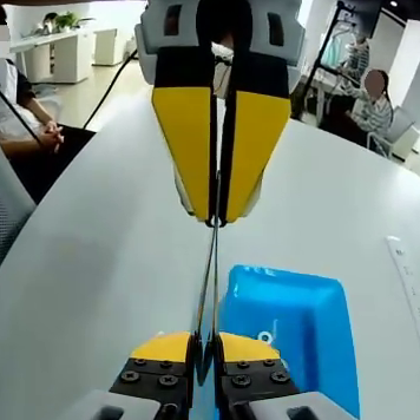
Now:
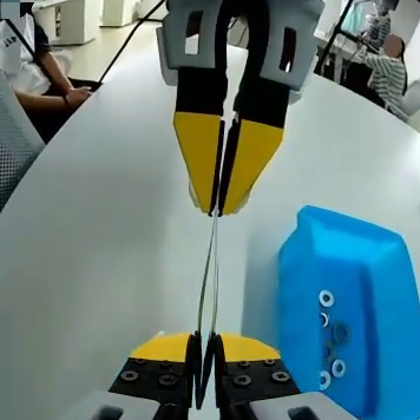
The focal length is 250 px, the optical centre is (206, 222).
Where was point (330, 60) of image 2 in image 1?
[313, 94]
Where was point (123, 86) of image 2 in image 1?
[101, 149]
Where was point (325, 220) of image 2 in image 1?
[256, 275]
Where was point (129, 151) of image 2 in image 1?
[103, 215]
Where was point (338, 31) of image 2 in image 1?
[317, 65]
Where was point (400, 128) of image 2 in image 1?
[378, 162]
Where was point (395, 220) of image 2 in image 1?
[352, 261]
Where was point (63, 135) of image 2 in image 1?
[49, 197]
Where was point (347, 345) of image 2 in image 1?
hidden
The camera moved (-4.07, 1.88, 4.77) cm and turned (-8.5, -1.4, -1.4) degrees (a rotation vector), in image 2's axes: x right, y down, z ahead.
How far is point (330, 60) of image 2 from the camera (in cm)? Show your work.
Match in image 1: (313, 94)
Lens distortion: too large to triangulate
Estimated depth: about 167.9 cm
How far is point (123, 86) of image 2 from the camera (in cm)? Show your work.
Match in image 1: (101, 149)
Lens distortion: too large to triangulate
Estimated depth: about 32.3 cm
